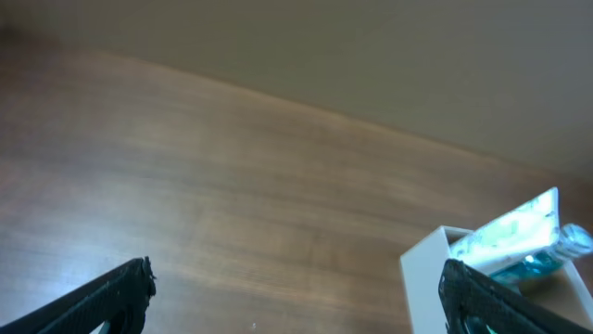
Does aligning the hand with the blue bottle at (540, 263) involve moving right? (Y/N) Y
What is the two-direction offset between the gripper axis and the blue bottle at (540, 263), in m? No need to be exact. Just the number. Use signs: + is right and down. [0.28, 0.17]
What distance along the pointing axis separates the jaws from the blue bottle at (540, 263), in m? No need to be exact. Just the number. 0.18
